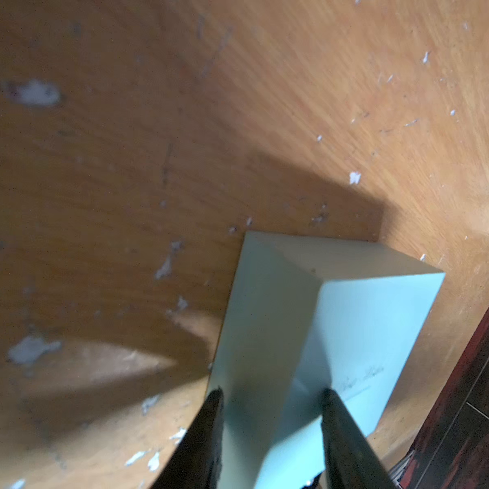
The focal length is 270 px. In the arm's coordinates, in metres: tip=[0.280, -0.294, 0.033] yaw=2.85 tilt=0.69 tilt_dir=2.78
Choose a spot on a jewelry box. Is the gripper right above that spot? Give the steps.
Jewelry box: at (353, 322)
Going straight down, the gripper lands at: (263, 400)
Gap right in the image ≈ 0.023 m
Gap up in the image ≈ 0.031 m
Image right, in the arm's axes = (cos(yaw), sin(yaw)) = (cos(2.85), sin(2.85)) = (-0.958, 0.287)
Image up, in the arm's axes = (-sin(yaw), cos(yaw)) = (-0.287, -0.958)
Move = gap right × image right + gap up × image up = 0.023 × (-0.958, 0.287) + 0.031 × (-0.287, -0.958) = (-0.031, -0.023) m
Goal = tip + move = (0.280, -0.294) + (-0.031, -0.023) = (0.249, -0.317) m
Length of the move = √((-0.031)² + (-0.023)²) = 0.039 m
Lined up (within 0.02 m)? 0.039 ≥ 0.02, so no
